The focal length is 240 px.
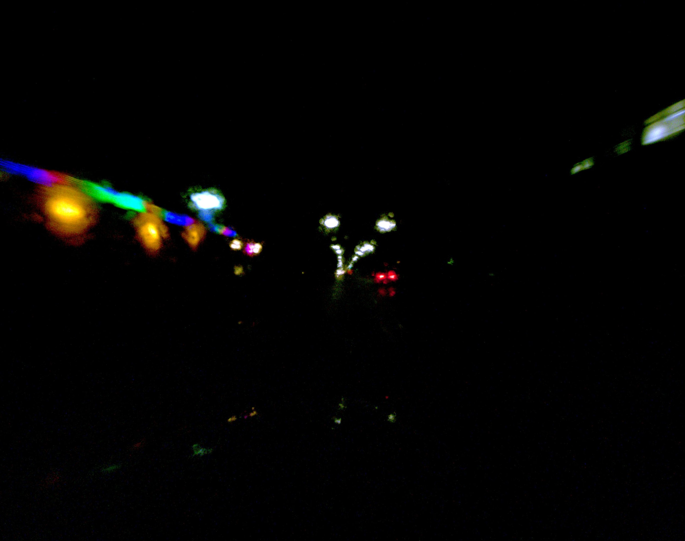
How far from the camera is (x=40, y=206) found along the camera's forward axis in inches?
328

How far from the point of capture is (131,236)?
12.1m

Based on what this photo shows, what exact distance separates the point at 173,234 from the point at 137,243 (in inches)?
114

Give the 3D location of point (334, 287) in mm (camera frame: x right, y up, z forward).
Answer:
(-892, -1467, 24202)

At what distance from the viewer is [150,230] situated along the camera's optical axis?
514 inches

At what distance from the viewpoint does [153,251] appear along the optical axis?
13.2 meters

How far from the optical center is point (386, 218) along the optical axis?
33.3 m

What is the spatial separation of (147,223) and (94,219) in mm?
2737

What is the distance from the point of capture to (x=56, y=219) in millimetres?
8777

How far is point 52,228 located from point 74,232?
736 mm

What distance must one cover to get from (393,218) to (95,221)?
29.3 metres

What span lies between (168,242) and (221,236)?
5.40 m

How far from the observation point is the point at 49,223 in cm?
856

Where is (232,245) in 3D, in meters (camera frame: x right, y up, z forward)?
(-8.35, 2.07, 18.00)

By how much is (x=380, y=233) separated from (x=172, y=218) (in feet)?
179

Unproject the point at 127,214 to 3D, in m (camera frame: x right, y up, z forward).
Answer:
(-10.52, 2.87, 11.70)

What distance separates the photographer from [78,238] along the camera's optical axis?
9504mm

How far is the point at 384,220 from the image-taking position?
1319 inches
